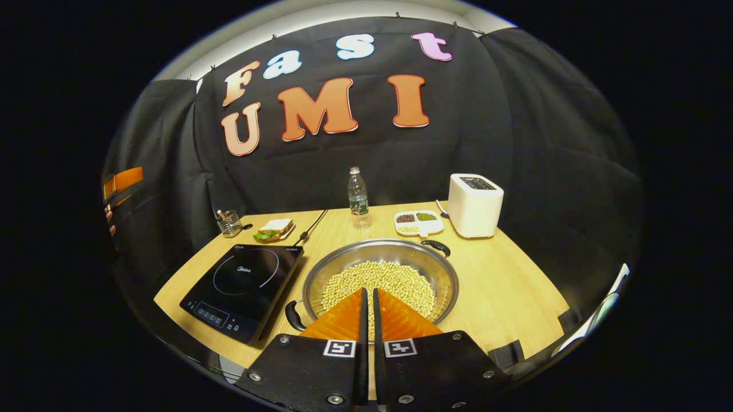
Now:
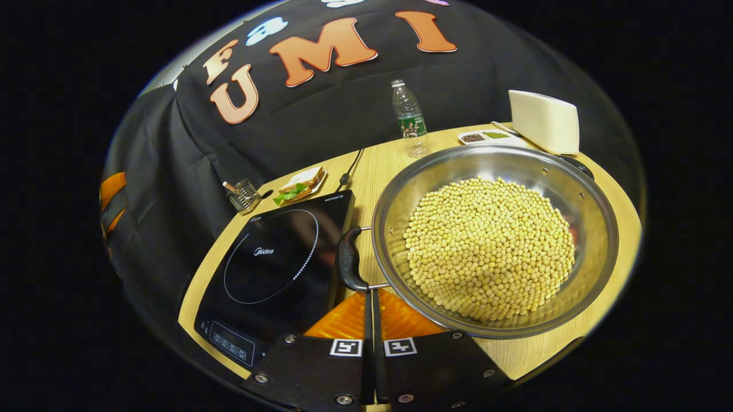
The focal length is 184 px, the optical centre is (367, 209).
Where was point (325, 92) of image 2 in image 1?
[309, 154]
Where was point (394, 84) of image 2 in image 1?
[351, 171]
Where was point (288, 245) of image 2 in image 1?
[258, 269]
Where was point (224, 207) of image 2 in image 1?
[208, 222]
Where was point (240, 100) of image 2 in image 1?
[244, 136]
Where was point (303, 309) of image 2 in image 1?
[260, 301]
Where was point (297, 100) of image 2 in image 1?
[287, 154]
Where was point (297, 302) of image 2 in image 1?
[257, 298]
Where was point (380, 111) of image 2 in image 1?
[347, 179]
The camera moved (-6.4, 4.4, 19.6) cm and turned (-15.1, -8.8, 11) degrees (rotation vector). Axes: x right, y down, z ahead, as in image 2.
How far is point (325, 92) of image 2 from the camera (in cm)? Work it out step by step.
Same point in image 1: (309, 154)
Lens distortion: too large to triangulate
Depth ≈ 52.1 cm
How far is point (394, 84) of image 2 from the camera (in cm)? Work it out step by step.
Same point in image 1: (351, 171)
Lens distortion: too large to triangulate
Depth ≈ 31.5 cm
